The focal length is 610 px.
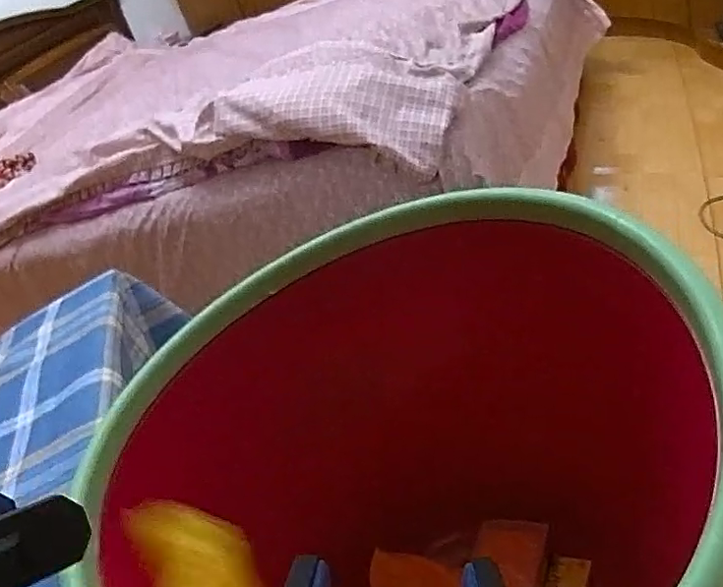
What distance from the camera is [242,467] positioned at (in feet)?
0.940

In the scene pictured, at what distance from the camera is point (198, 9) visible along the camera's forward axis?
3.296 meters

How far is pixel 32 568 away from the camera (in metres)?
0.122

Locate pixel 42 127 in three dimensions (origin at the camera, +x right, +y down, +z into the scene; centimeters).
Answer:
(-113.2, -64.5, 192.5)

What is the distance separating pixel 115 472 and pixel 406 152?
21.69 inches

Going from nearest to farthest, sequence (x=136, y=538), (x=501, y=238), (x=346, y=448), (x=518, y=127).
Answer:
(x=136, y=538), (x=501, y=238), (x=346, y=448), (x=518, y=127)

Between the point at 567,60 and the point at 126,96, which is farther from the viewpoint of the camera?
the point at 126,96

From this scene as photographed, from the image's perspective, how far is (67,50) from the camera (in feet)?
8.265

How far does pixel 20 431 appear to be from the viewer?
1.020 ft

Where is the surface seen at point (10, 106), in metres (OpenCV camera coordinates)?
(-1.436, -0.841, 2.143)

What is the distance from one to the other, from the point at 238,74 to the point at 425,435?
1.081 metres

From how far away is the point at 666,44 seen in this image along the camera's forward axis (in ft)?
7.568

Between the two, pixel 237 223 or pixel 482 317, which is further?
pixel 237 223

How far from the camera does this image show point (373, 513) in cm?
34.4

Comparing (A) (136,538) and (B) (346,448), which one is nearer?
(A) (136,538)

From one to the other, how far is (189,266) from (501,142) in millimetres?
494

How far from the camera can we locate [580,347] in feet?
0.844

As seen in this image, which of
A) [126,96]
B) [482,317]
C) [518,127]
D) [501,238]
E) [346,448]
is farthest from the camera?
[126,96]

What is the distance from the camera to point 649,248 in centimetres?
19.5

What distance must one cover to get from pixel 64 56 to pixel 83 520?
9.769 ft

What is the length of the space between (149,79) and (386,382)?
1.879 meters

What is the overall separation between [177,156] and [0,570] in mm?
844

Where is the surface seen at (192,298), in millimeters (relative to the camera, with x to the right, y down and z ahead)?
(-268, 2, 945)
